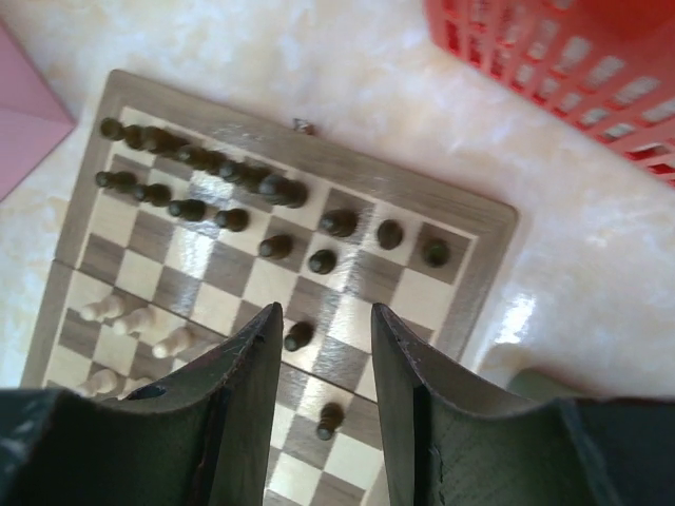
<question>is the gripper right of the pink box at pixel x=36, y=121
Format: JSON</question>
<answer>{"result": true}</answer>
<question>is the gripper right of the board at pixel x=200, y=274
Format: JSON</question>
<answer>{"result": true}</answer>
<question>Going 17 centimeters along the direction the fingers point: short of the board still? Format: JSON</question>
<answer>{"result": false}</answer>
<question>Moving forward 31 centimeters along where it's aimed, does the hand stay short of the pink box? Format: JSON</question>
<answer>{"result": false}</answer>
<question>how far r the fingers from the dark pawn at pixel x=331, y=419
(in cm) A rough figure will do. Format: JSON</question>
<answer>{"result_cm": 13}</answer>
